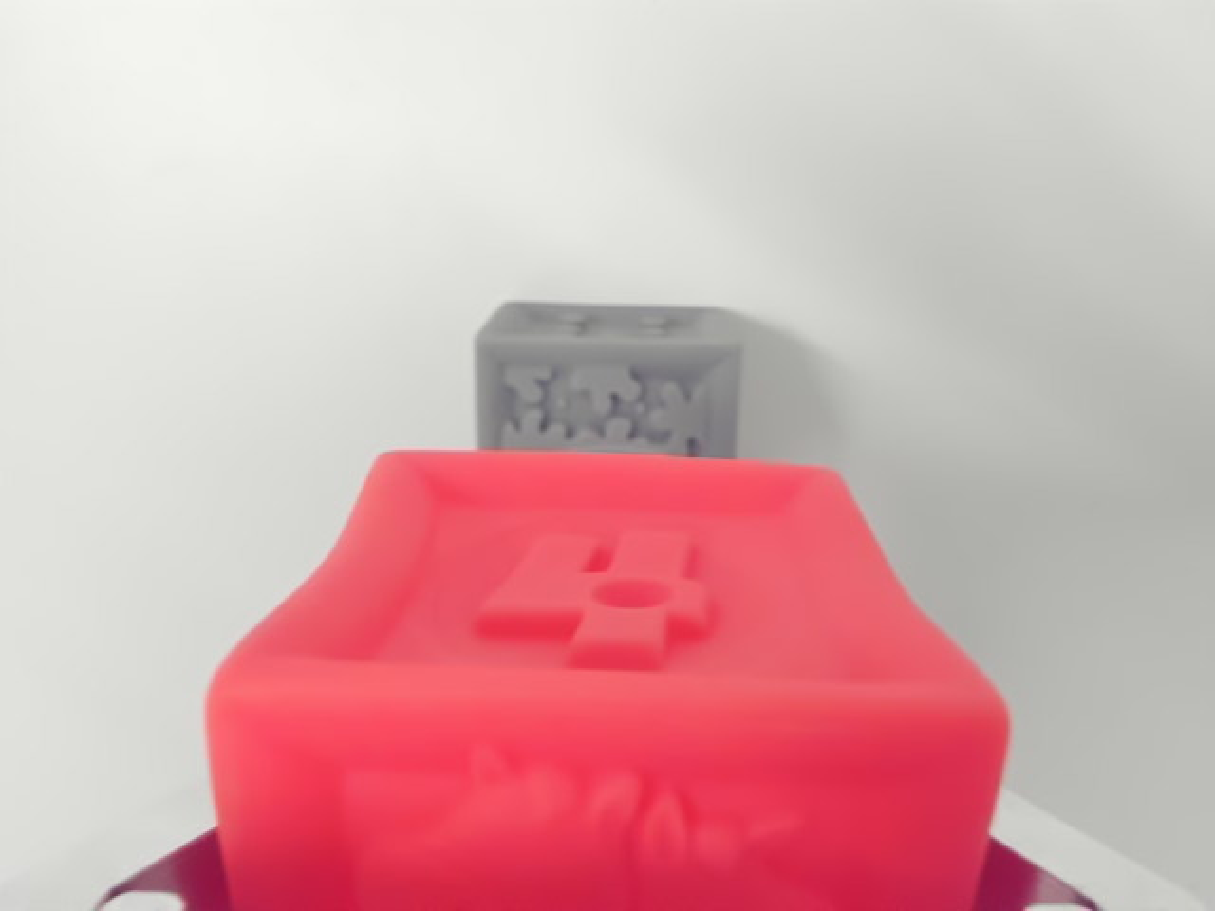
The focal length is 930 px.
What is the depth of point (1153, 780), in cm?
28.4
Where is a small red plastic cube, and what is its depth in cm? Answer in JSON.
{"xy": [534, 729], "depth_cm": 6.5}
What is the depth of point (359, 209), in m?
0.239
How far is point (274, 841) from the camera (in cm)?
7.0
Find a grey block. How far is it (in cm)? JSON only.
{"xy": [600, 378], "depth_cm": 20.0}
